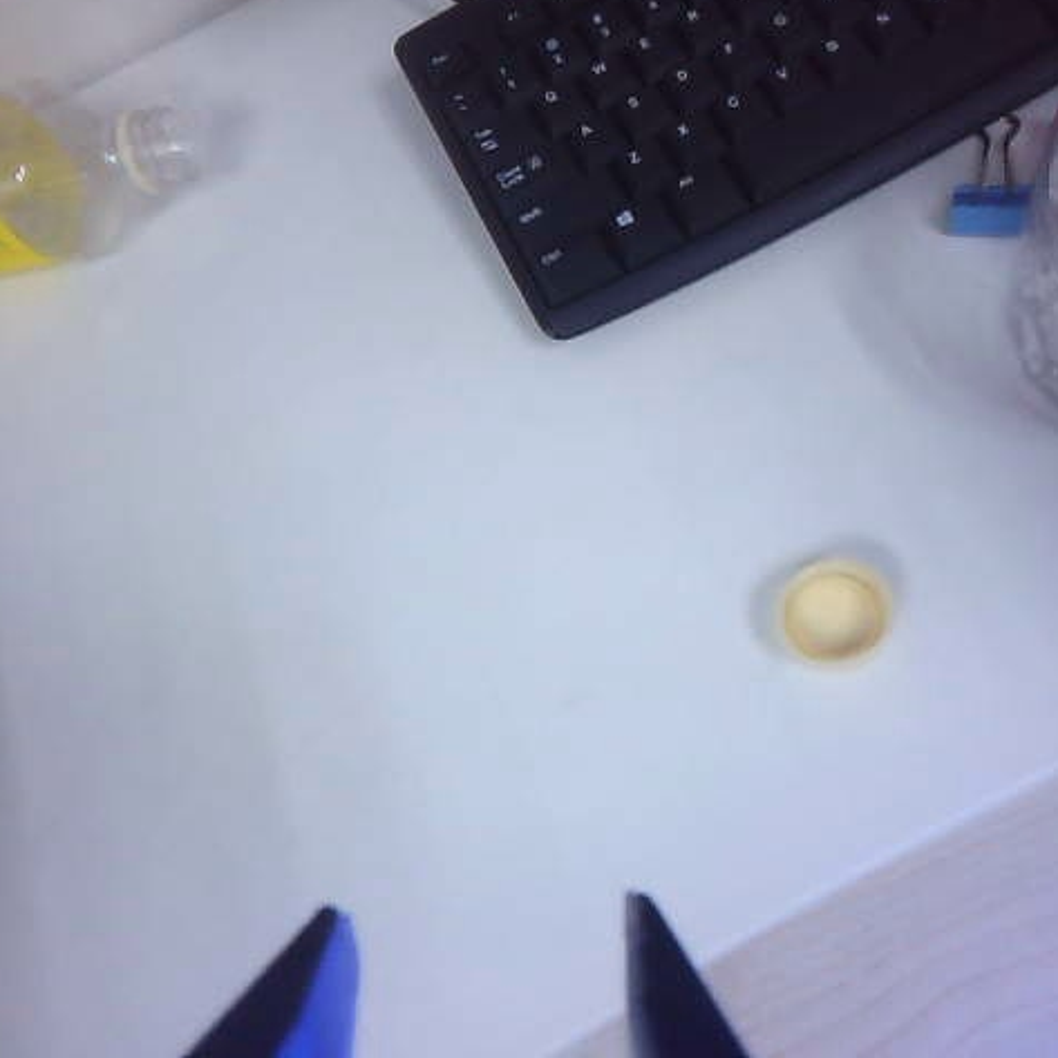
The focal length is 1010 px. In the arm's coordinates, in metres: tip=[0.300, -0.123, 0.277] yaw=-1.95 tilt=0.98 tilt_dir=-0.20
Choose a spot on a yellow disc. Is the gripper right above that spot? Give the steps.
Yellow disc: at (835, 609)
Going straight down, the gripper lands at: (767, 1000)
Error right in the image ≈ 0.033 m
Error up in the image ≈ 0.105 m
Image right, in the arm's axes = (cos(yaw), sin(yaw)) = (cos(-1.95), sin(-1.95)) = (-0.370, -0.929)
Image up, in the arm's axes = (-sin(yaw), cos(yaw)) = (0.929, -0.370)
Move = error right × image right + error up × image up = 0.033 × (-0.370, -0.929) + 0.105 × (0.929, -0.370) = (0.085, -0.070) m
Target = tip + move = (0.300, -0.123) + (0.085, -0.070) = (0.385, -0.193) m
Length of the move = √(0.085² + (-0.070)²) = 0.110 m
Lined up (within 0.02 m)? 0.110 ≥ 0.02, so no
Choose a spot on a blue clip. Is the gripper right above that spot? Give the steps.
Blue clip: at (985, 209)
Going straight down, the gripper lands at: (767, 1000)
Error right in the image ≈ 0.091 m
Error up in the image ≈ 0.233 m
Image right, in the arm's axes = (cos(yaw), sin(yaw)) = (cos(-1.95), sin(-1.95)) = (-0.370, -0.929)
Image up, in the arm's axes = (-sin(yaw), cos(yaw)) = (0.929, -0.370)
Move = error right × image right + error up × image up = 0.091 × (-0.370, -0.929) + 0.233 × (0.929, -0.370) = (0.183, -0.171) m
Target = tip + move = (0.300, -0.123) + (0.183, -0.171) = (0.483, -0.294) m
Length of the move = √(0.183² + (-0.171)²) = 0.250 m
Lined up (within 0.02 m)? 0.250 ≥ 0.02, so no
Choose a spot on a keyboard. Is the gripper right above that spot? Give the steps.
Keyboard: at (638, 135)
Going straight down, the gripper lands at: (767, 1000)
Error right in the image ≈ -0.020 m
Error up in the image ≈ 0.271 m
Image right, in the arm's axes = (cos(yaw), sin(yaw)) = (cos(-1.95), sin(-1.95)) = (-0.370, -0.929)
Image up, in the arm's axes = (-sin(yaw), cos(yaw)) = (0.929, -0.370)
Move = error right × image right + error up × image up = -0.020 × (-0.370, -0.929) + 0.271 × (0.929, -0.370) = (0.259, -0.082) m
Target = tip + move = (0.300, -0.123) + (0.259, -0.082) = (0.559, -0.205) m
Length of the move = √(0.259² + (-0.082)²) = 0.272 m
Lined up (within 0.02 m)? 0.272 ≥ 0.02, so no
